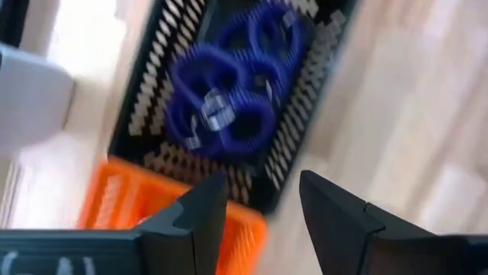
I need to line up with the orange basket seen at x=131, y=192. How far sideways? Measure in mm. Number only. Count left as positive. -> 100
30 millimetres forward along the gripper axis — would that still leave it short of the orange basket? Write 1 for yes and 0 for no. -> 1
up/down in my cam frame to face the orange basket -> down
